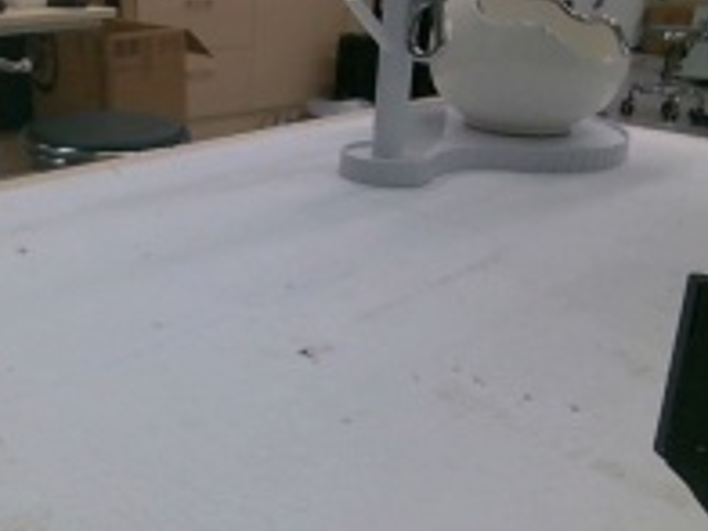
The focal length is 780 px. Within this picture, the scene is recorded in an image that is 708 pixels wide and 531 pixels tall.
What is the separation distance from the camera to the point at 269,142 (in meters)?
0.569

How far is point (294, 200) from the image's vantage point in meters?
0.445

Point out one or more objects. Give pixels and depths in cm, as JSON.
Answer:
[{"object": "white bowl", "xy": [525, 52], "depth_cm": 53.4}]

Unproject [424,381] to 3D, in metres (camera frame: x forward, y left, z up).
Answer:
(0.269, -0.022, -0.038)

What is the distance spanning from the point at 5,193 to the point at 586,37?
1.428 feet

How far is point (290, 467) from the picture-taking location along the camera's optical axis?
0.699 ft

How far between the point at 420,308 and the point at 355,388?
0.074 metres

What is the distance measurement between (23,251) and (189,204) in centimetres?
10.9

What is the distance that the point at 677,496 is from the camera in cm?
22.6

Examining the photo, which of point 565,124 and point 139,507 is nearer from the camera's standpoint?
point 139,507

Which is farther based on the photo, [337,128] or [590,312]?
[337,128]

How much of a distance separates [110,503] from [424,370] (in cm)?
12.2

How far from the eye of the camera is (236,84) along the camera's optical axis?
10.165 feet

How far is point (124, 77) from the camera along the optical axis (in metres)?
2.170

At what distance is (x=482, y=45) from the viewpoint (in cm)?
54.1

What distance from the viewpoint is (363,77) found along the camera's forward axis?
10.885 feet

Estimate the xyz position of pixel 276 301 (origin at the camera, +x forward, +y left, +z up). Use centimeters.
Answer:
(31.3, 3.2, -1.4)

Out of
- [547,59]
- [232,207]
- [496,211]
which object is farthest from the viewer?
[547,59]
